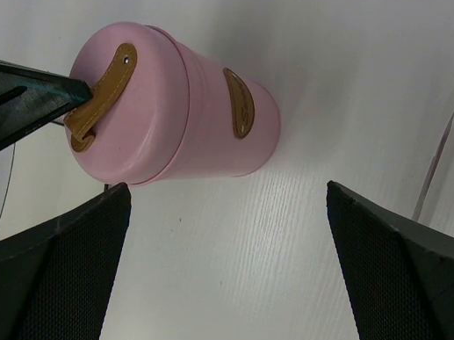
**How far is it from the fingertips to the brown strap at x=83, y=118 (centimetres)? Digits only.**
11.5

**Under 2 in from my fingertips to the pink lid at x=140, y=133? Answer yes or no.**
No

